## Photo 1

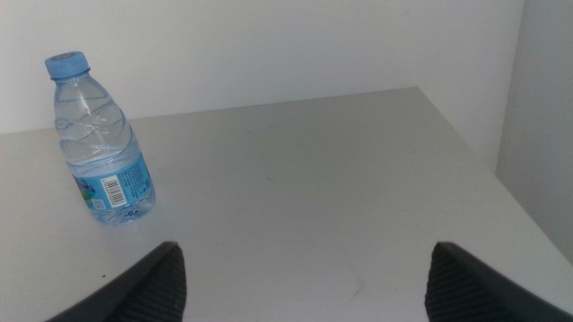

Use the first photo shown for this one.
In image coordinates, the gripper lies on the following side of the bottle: right.
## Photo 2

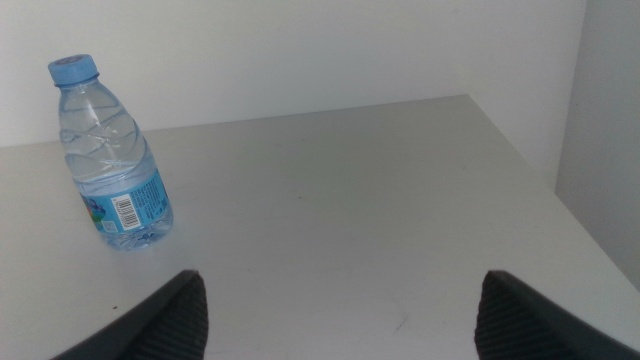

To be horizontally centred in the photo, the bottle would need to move right.
